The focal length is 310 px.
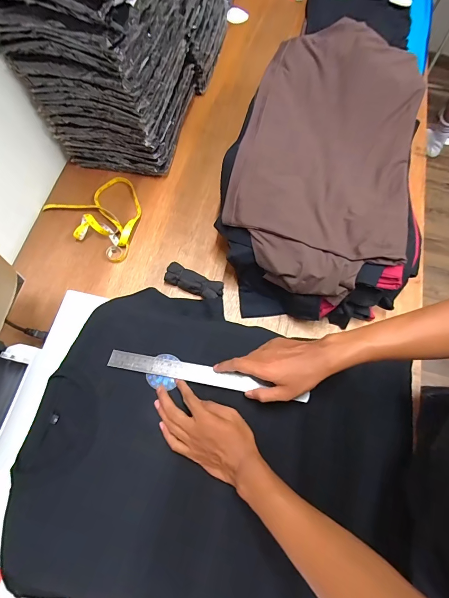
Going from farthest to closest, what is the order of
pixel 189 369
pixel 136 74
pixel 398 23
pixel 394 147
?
pixel 398 23
pixel 394 147
pixel 136 74
pixel 189 369

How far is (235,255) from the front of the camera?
61.4cm

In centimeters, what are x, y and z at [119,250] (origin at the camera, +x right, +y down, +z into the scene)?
(-23.3, -10.8, 68.7)

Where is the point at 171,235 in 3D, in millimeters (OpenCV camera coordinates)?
(-123, -148, 715)

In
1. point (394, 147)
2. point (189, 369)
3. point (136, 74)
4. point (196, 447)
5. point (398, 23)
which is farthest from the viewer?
point (398, 23)

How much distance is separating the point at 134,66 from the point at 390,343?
626 mm

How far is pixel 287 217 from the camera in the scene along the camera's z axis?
0.570 meters

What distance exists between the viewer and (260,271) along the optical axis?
61.4cm

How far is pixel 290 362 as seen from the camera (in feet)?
1.479

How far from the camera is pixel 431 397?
56.2cm

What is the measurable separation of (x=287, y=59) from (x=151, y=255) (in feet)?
1.691

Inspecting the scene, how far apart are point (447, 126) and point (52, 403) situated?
8.278 feet

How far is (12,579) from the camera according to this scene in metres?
0.418

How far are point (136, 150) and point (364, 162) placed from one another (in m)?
0.490

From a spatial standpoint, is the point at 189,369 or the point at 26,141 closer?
the point at 189,369

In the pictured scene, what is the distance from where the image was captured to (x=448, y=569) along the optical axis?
0.303m

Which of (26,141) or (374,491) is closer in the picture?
(374,491)

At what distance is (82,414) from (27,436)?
8.3cm

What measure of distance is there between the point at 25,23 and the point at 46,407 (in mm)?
592

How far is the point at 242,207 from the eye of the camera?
58.0 centimetres

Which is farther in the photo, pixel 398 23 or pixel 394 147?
pixel 398 23

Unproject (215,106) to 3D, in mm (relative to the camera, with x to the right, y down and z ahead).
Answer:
(-24, -533, 854)

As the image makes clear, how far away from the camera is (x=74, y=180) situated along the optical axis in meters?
0.769
